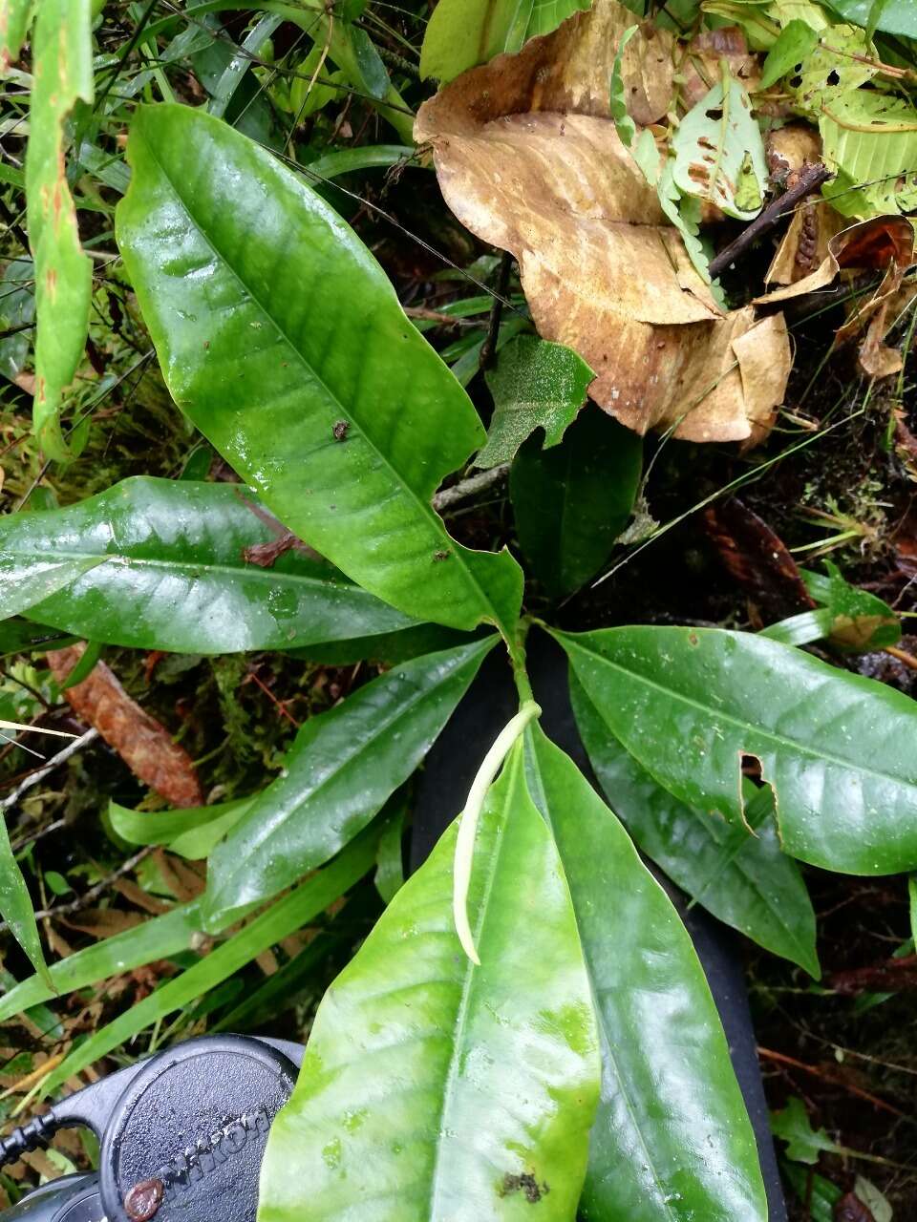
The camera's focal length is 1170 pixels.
For a 70 millimetres opening, is the torn leaf at pixel (721, 152) narrow enough? Return a boolean.
true
For a 10 millimetres opening, is the large dried brown leaf at pixel (129, 729) narrow enough? Return a boolean.
false
Pick the farther one: the dark stick on ground at pixel (772, 217) or the large dried brown leaf at pixel (129, 729). Answer in a sentence.
The large dried brown leaf lies farther out.
Would you mind estimating how wide the dark stick on ground at pixel (772, 217) is? (Unit: millimeters) Tell me briefly.
Around 6 millimetres, I'd say.
Checking: how far is the torn leaf at pixel (721, 152) from my camera right now? (Unit: millimeters) Answer in a sentence.
That's 380 millimetres.
Report the longest visible dimension of the dark stick on ground at pixel (772, 217). (Unit: millimeters) Tell me briefly.
Roughly 51 millimetres at its longest.
